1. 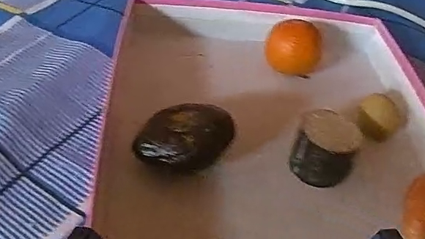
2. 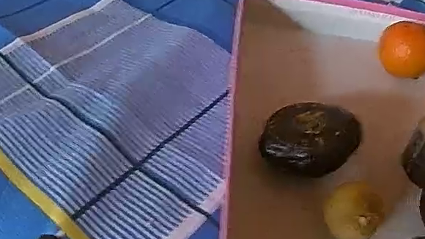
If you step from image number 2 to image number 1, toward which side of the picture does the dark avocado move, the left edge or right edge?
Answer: left edge
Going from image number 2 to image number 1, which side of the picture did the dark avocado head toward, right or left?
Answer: left
